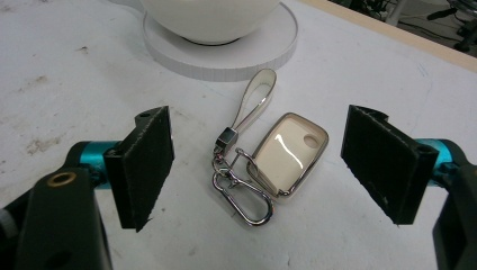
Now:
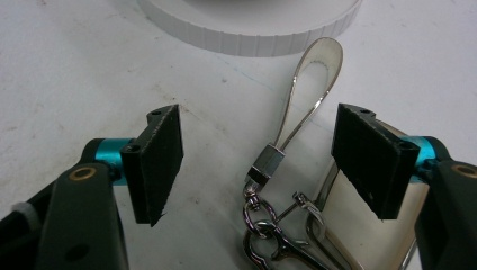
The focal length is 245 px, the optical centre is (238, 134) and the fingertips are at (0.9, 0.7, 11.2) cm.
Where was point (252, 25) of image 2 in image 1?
[221, 62]
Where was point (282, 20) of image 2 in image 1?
[240, 59]
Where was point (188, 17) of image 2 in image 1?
[181, 58]
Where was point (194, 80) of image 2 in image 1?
[185, 97]
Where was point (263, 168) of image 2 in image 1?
[224, 138]
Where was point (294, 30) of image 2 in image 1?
[247, 65]
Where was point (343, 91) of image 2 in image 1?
[279, 100]
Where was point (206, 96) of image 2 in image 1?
[192, 106]
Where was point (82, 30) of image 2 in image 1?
[112, 69]
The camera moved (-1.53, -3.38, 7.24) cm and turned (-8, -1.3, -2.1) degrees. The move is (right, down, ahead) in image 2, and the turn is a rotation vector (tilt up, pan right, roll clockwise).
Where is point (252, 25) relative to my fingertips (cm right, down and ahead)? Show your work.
Same point in image 1: (221, 62)
Lens distortion: small
Without the rotation = (221, 62) rotated by (8, 1.3, 2.1) degrees = (229, 23)
Shift in x = 229 − 252 = -23 px
Pixels from centre = 229 − 238 = -9 px
Depth = (focal length × move right − pixels from centre × move ahead) ÷ shift = (245 × (-1.53) − (-9) × 7.24) ÷ (-23) = (-374.85 − (-65.16)) ÷ (-23) = -309.69 ÷ (-23) = 13.5 cm
Right of the camera = (x − centre x) × depth ÷ focal length = (252 − 238) × 13.5 ÷ 245 = 0.8 cm
Down from the camera = (y − centre y) × depth ÷ focal length = (25 − 134) × 13.5 ÷ 245 = -6.0 cm
From the fingertips = (right, down, depth) − fingertips = (0.8, -6.0, 13.5) − (0.9, 0.7, 11.2) = (-0.1, -6.7, 2.3) cm
Is that point where the fingertips would close? no
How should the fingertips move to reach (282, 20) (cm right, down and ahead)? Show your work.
Same point in image 1: (240, 59)
Lens distortion: small
Without the rotation = (240, 59) rotated by (8, 1.3, 2.1) degrees = (249, 20)
Shift in x = 249 − 282 = -33 px
Pixels from centre = 249 − 238 = 11 px
Depth = (focal length × move right − pixels from centre × move ahead) ÷ shift = (245 × (-1.53) − 11 × 7.24) ÷ (-33) = (-374.85 − 79.64) ÷ (-33) = -454.49 ÷ (-33) = 13.8 cm
Right of the camera = (x − centre x) × depth ÷ focal length = (282 − 238) × 13.8 ÷ 245 = 2.5 cm
Down from the camera = (y − centre y) × depth ÷ focal length = (20 − 134) × 13.8 ÷ 245 = -6.4 cm
From the fingertips = (right, down, depth) − fingertips = (2.5, -6.4, 13.8) − (0.9, 0.7, 11.2) = (1.6, -7.1, 2.6) cm
Is that point where the fingertips would close? no
